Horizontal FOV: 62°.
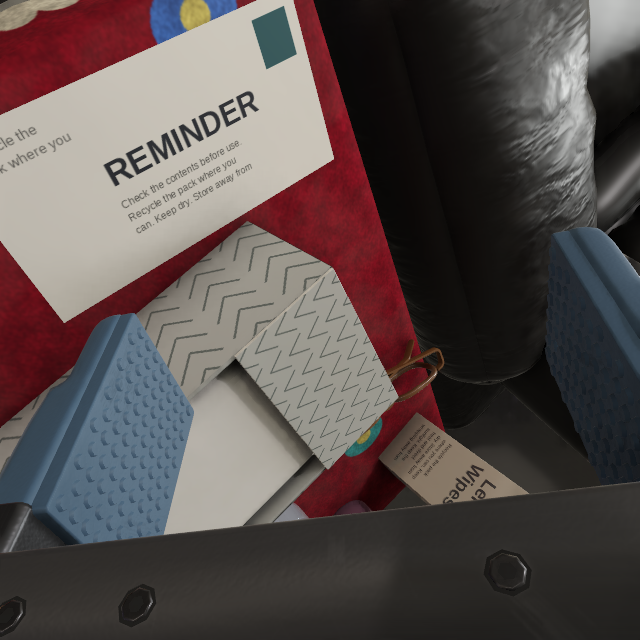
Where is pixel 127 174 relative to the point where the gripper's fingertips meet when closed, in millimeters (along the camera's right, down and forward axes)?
(-104, -77, 137)

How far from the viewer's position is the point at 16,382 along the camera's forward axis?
0.911 feet

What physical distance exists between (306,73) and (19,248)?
0.18 metres

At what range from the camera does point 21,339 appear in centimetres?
27.0

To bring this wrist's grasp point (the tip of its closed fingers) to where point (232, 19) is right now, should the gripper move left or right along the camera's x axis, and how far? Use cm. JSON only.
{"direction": "left", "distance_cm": 5.1}

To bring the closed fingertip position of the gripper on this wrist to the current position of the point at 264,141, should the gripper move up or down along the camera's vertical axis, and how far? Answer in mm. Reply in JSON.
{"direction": "up", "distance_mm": 107}

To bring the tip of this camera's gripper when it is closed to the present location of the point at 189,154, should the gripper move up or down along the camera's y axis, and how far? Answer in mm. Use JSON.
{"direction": "up", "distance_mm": 92}

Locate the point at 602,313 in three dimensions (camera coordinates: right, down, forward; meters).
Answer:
(0.048, -0.001, 0.091)

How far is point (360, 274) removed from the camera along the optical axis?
0.40 meters

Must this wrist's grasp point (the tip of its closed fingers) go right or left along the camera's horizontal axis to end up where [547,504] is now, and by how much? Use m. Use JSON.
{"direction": "right", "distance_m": 0.020}

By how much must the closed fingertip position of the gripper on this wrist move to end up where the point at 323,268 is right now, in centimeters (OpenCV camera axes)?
(-0.5, -2.9, 13.4)

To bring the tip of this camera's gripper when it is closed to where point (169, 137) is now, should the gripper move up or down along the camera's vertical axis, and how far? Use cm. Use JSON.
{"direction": "up", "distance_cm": 9.8}

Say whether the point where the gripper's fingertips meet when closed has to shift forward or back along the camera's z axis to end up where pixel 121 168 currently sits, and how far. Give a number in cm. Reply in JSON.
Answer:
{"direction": "forward", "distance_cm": 13.5}

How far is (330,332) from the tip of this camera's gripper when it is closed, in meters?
0.15

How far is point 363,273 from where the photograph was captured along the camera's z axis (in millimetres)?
403

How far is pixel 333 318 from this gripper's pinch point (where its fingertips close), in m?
0.15

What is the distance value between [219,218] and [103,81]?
9.2cm

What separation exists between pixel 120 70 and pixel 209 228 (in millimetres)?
92

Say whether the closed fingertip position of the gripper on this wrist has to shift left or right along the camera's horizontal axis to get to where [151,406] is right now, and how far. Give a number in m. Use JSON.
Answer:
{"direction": "left", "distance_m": 0.047}

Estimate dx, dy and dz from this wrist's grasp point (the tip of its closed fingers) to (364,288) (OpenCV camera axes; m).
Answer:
(0.028, -0.028, 0.279)
